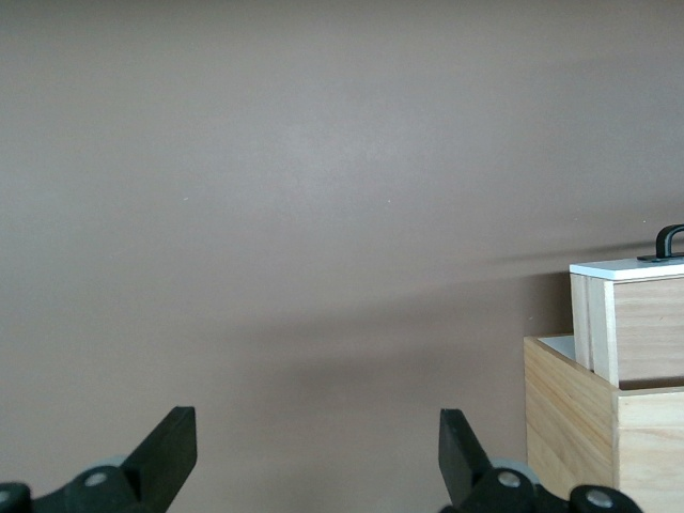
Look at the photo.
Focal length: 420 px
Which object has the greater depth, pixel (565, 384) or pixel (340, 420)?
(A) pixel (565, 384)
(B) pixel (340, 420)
(B) pixel (340, 420)
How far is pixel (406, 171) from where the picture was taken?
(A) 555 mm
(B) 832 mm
(A) 555 mm
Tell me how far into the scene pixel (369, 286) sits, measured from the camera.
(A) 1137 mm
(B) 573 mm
(B) 573 mm
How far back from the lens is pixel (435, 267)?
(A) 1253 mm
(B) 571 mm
(B) 571 mm
